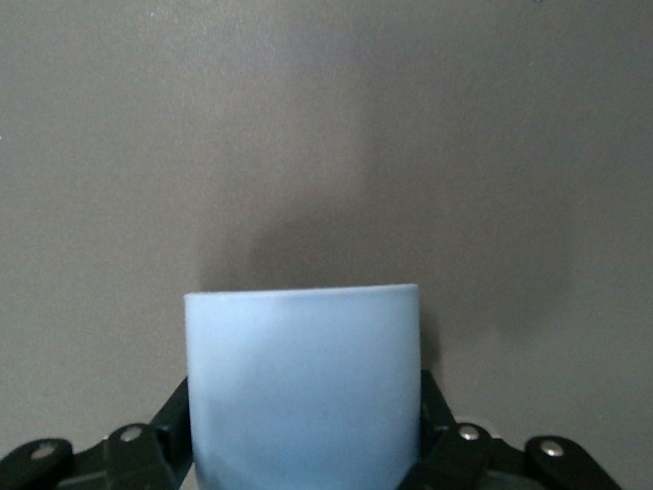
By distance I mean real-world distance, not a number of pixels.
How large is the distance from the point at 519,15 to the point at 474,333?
137 mm

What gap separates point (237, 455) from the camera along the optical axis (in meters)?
0.103

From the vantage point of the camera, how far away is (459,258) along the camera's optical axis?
0.175 m

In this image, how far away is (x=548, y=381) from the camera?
17.4cm

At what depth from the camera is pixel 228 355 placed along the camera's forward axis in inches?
4.13

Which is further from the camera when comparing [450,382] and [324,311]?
[450,382]

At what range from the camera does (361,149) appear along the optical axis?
175mm

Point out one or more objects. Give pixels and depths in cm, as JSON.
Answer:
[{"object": "pale-blue cup", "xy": [303, 387], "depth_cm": 10.1}]

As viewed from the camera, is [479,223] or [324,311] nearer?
[324,311]

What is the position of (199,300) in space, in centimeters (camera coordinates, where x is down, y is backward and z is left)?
(1.5, -11.0, 3.4)

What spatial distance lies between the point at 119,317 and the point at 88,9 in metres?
0.134

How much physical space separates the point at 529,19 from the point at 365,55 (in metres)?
0.071

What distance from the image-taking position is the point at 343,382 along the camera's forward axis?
103 mm

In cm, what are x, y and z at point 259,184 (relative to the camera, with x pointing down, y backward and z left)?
(-2.6, -17.6, 2.9)

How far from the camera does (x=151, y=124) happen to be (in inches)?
6.97

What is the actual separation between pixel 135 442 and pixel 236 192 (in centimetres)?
10.2

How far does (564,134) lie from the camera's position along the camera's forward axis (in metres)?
0.173
